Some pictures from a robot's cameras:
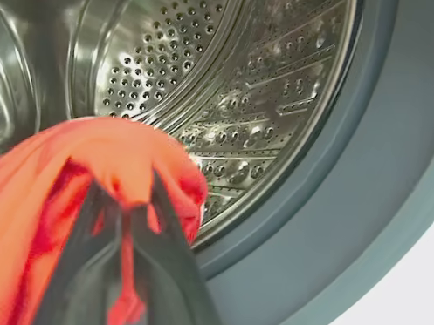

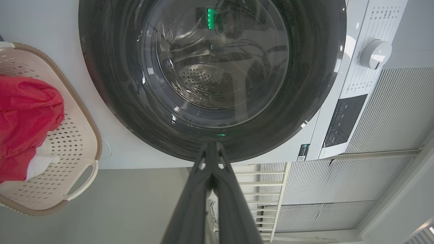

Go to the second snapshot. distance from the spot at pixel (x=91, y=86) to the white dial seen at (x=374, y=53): 63 cm
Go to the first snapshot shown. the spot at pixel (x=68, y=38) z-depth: 46 cm
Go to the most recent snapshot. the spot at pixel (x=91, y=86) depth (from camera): 39 cm
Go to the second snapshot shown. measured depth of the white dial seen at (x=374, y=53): 32 cm
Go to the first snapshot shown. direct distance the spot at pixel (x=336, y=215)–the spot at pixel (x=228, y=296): 8 cm
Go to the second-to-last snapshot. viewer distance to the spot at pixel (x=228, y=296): 26 cm
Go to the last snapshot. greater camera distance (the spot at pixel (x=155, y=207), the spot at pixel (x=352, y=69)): The spot at pixel (x=155, y=207)
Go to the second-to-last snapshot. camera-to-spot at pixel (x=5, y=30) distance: 43 cm
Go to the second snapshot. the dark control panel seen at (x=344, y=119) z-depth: 43 cm
